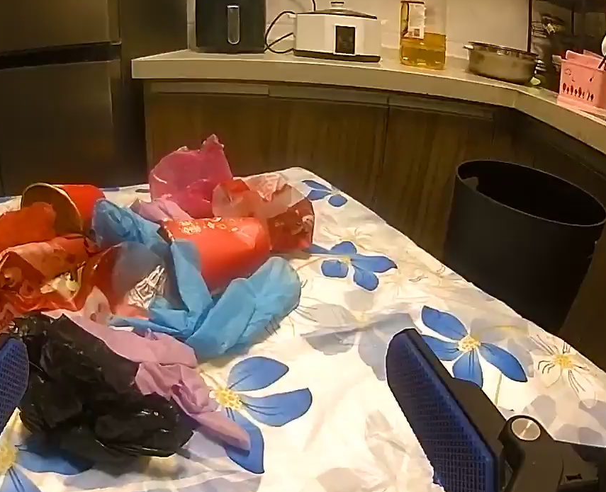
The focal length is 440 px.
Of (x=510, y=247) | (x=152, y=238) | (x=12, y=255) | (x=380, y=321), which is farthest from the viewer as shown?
(x=510, y=247)

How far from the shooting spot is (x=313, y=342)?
0.34m

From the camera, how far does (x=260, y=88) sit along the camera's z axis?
0.99 m

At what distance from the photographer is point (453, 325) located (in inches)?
14.57

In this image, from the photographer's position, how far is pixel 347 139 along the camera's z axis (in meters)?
1.05

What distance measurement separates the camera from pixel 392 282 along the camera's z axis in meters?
0.43

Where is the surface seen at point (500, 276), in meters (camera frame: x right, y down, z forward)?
(0.233, 0.037, 0.476)

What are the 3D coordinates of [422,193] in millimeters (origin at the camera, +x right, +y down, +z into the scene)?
(314, -131, 1112)

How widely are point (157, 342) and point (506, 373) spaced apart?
0.27m

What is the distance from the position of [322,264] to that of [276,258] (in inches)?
3.20

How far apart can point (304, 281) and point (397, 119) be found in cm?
74.5

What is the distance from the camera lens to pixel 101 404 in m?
0.19

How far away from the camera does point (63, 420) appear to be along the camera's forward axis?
190 millimetres

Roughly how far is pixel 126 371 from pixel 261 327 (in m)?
0.13

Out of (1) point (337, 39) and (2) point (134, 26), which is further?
(1) point (337, 39)

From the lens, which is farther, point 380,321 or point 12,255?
point 380,321

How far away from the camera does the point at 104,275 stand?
278mm

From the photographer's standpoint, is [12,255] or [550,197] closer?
[12,255]

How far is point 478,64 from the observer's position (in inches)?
51.05

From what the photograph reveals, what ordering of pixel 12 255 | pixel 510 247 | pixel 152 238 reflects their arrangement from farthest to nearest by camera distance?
pixel 510 247
pixel 152 238
pixel 12 255

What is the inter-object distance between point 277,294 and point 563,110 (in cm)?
75.4

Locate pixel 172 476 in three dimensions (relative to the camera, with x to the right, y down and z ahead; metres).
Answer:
(-0.065, 0.129, 0.211)

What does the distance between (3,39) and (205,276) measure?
3.022 ft
